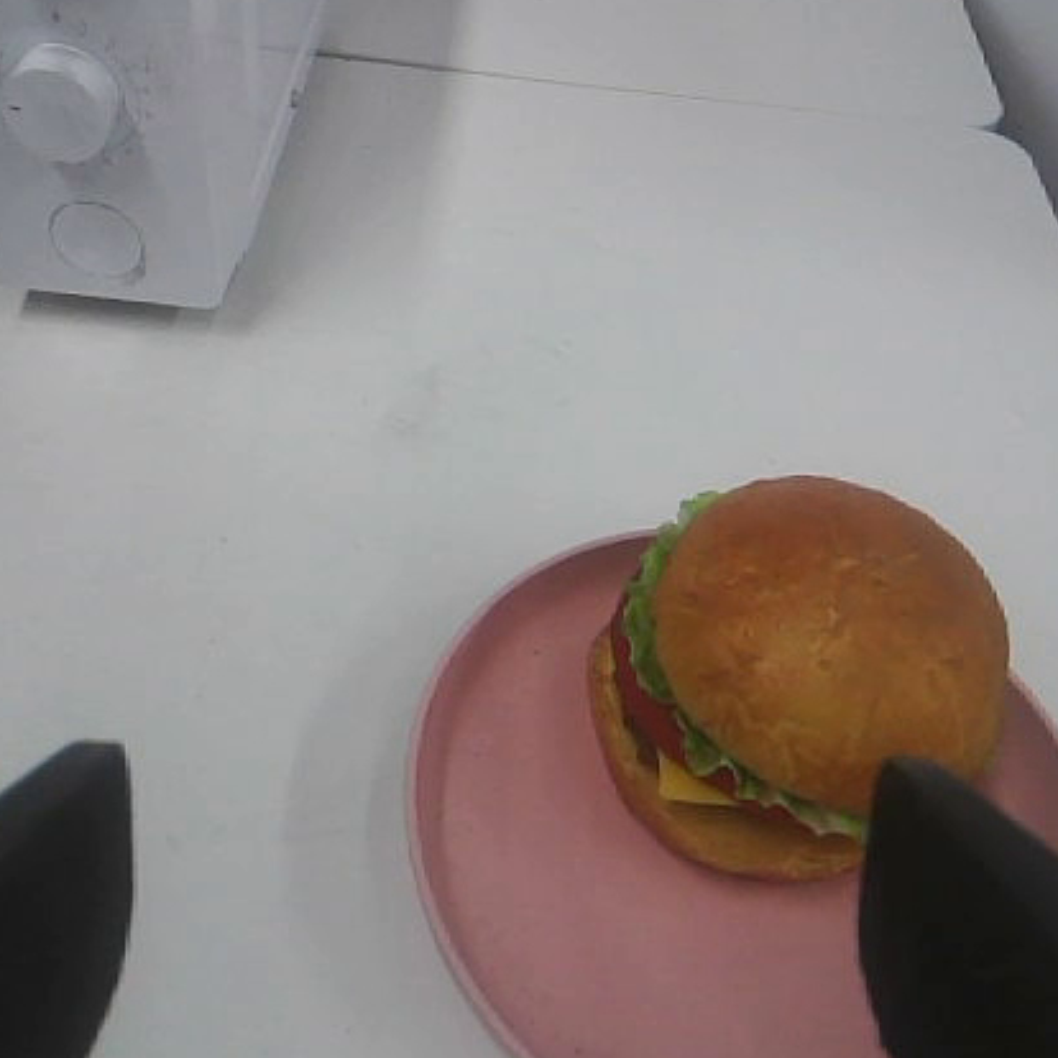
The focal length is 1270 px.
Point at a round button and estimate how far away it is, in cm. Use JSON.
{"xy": [95, 236], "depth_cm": 49.4}
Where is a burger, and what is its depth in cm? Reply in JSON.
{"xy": [806, 632], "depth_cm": 32.8}
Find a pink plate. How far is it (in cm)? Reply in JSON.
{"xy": [686, 1000], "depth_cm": 34.9}
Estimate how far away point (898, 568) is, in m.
0.34
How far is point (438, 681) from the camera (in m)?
0.39
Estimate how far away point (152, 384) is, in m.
0.51
